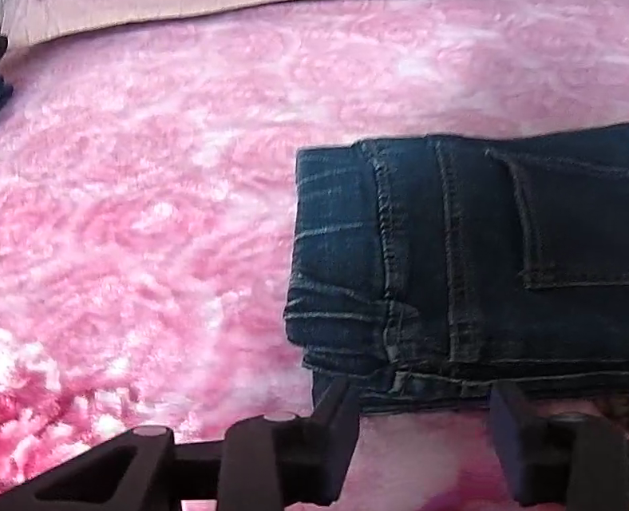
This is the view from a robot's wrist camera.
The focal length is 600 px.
How far is the point at (51,461) from the pink floral blanket seen at (196,184)?
=> ~10.0 in
Is the point at (51,461) nearer to the camera than the point at (28,160), or the other way round?
=> The point at (51,461)
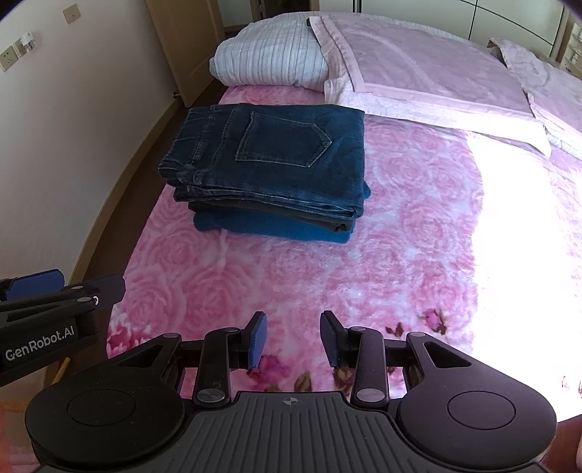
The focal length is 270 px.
How far is the point at (290,282) from the point at (104,401)?
=> ~15.2 in
Is the point at (393,158) nearer to the camera than the point at (169,51), or the other way round?
=> The point at (393,158)
